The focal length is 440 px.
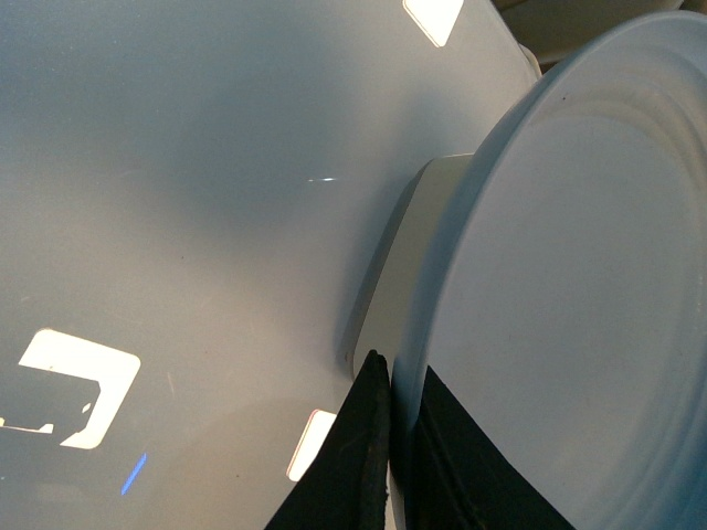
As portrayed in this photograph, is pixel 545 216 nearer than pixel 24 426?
Yes

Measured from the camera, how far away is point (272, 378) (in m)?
0.370

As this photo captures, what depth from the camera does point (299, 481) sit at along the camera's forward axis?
64 millimetres

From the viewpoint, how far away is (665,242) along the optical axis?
16.8 cm

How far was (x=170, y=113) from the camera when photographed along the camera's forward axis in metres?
0.307

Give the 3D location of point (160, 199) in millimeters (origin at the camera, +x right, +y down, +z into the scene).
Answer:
(-134, -50, 307)

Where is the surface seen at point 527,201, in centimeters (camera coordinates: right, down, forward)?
(5.1, -2.0, 12.8)

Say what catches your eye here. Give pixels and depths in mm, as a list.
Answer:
- plate (573, 276): 144 mm

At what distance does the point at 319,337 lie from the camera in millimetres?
395

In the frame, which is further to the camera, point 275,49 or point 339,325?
point 339,325

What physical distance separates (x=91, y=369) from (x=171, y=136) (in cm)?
16.7

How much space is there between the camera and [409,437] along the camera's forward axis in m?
0.081

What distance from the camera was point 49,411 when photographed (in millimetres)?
275

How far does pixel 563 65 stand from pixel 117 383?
1.030ft

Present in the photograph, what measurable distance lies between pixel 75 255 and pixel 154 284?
0.168 ft

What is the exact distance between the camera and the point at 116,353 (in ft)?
0.973

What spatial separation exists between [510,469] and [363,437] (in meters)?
0.023

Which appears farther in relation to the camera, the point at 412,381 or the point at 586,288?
the point at 586,288
